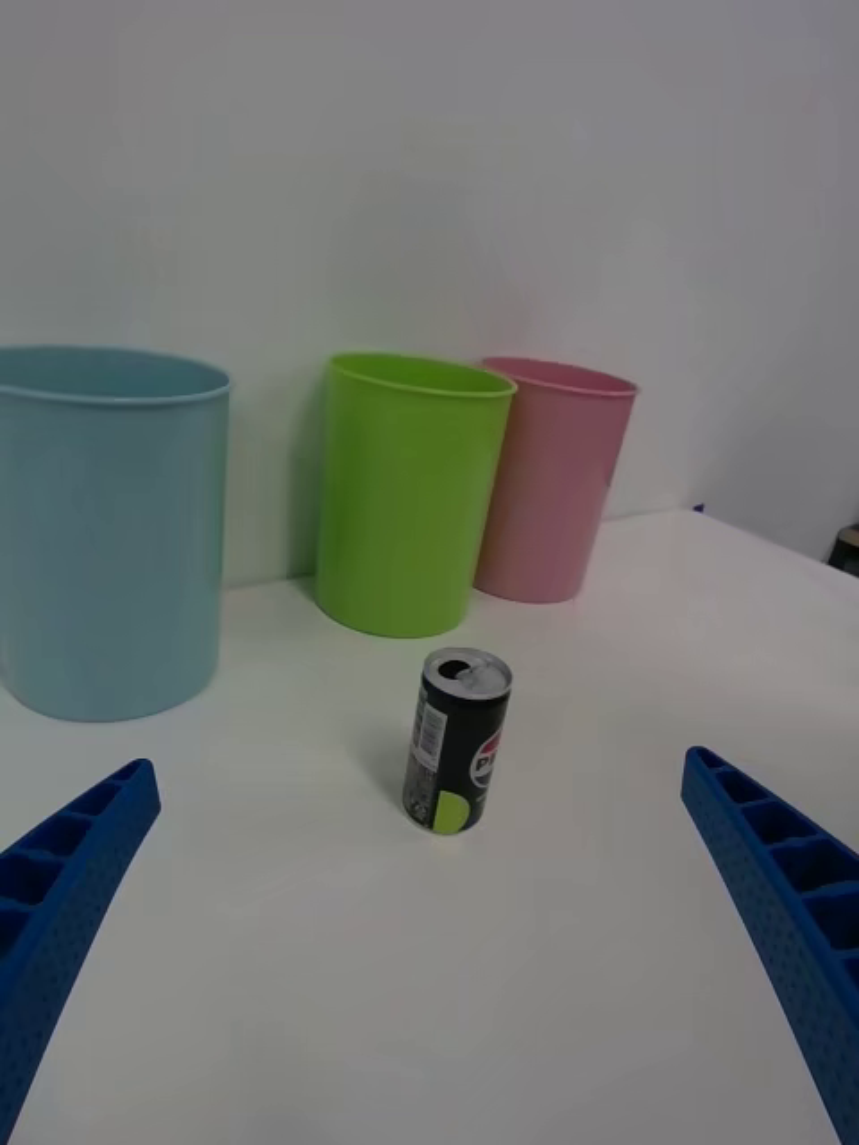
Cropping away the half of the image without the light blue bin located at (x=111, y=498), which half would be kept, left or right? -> left
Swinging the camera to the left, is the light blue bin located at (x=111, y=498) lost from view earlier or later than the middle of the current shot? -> later
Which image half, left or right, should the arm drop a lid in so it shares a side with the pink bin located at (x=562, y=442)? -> right
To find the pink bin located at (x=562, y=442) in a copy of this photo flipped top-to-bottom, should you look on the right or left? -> right
